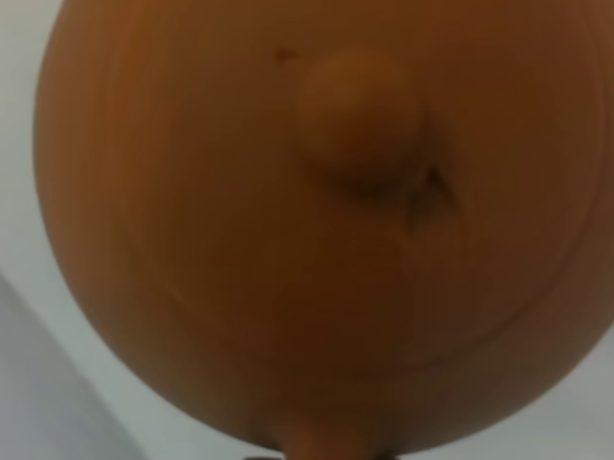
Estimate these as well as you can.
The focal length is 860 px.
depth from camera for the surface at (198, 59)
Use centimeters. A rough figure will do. roughly 9 cm
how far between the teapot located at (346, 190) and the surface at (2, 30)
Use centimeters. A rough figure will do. roughly 22 cm
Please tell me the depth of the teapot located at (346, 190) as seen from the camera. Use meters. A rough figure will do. roughly 0.09 m
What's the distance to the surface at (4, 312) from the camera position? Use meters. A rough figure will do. roughly 0.35 m
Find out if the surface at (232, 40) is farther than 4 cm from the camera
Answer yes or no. yes
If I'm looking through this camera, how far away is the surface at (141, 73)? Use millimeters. roughly 91 mm
